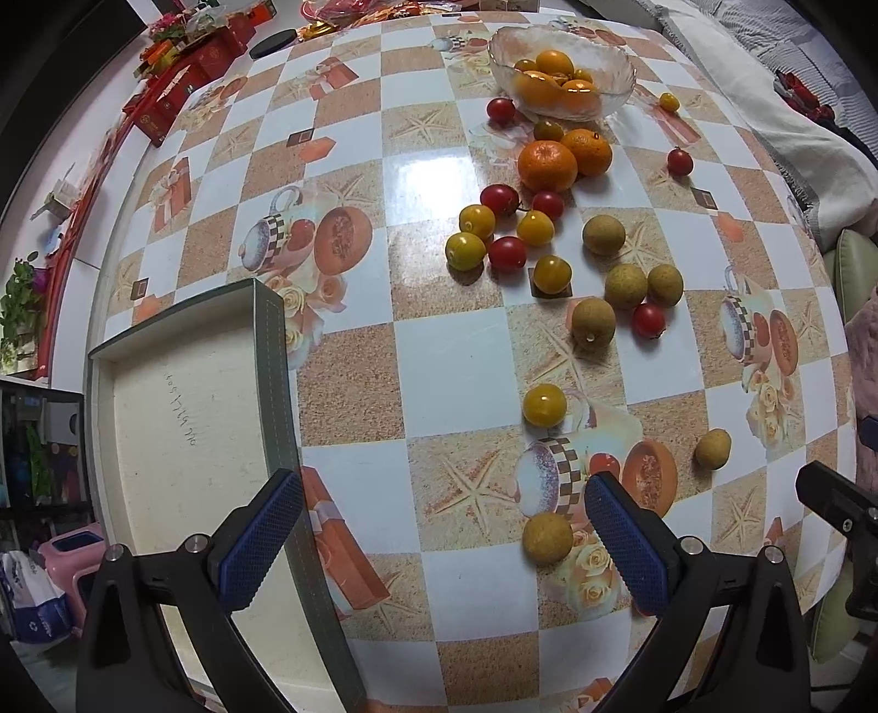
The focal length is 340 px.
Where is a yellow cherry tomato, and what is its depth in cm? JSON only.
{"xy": [544, 407], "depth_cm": 16.2}
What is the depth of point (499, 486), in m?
0.173
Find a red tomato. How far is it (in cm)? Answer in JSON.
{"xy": [507, 253], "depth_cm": 17.6}
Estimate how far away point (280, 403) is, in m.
0.174
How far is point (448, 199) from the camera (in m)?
0.201
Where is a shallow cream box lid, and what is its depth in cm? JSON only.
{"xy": [187, 397], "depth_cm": 19.0}
